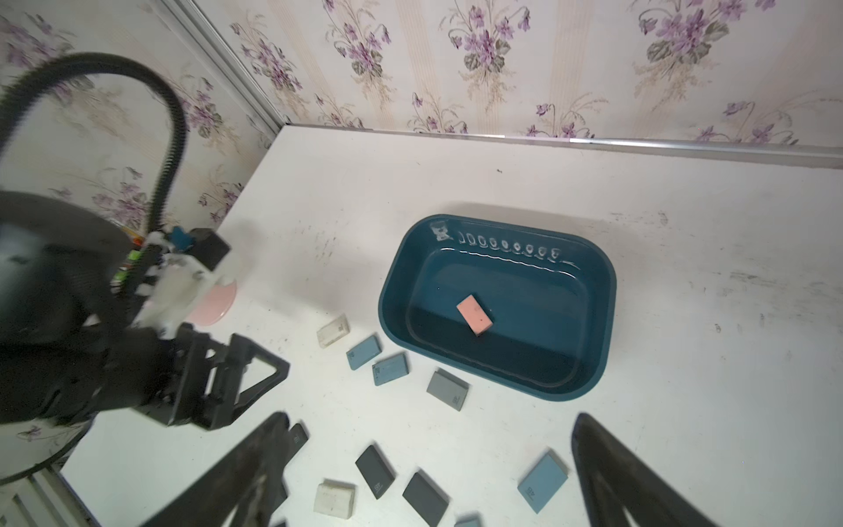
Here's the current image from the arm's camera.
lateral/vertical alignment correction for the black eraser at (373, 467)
left by 0.060 m, down by 0.260 m
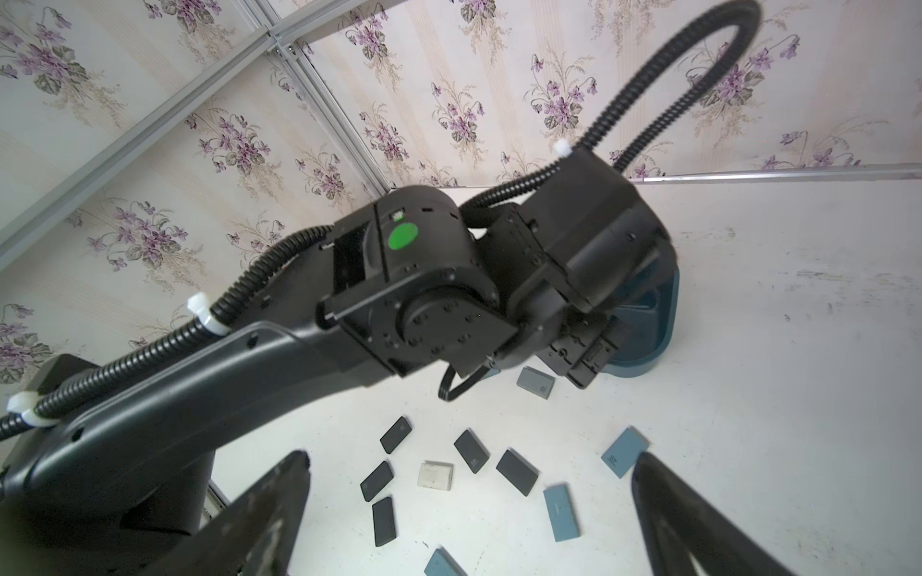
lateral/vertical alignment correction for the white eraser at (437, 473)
left by 0.037 m, down by 0.301 m
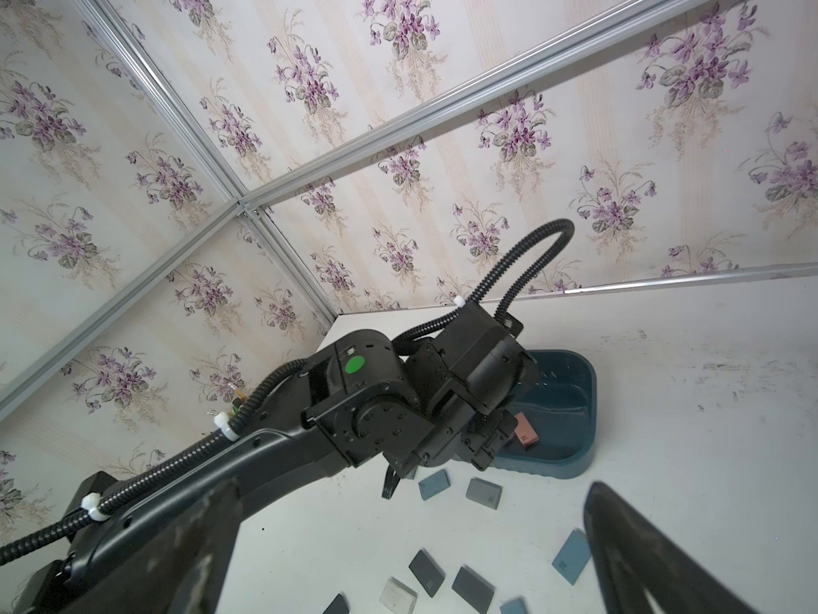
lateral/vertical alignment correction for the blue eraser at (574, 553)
right by 0.186 m, down by 0.314 m
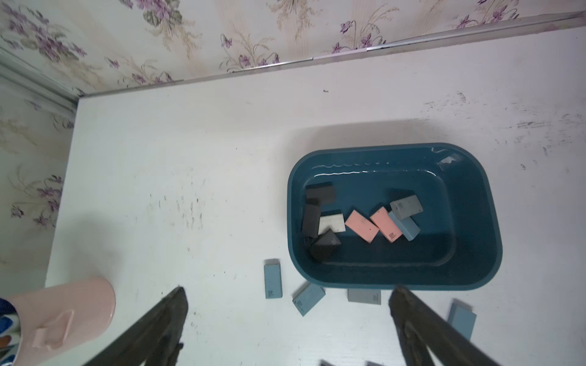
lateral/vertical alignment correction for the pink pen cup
left by 0.300 m, down by 0.187 m
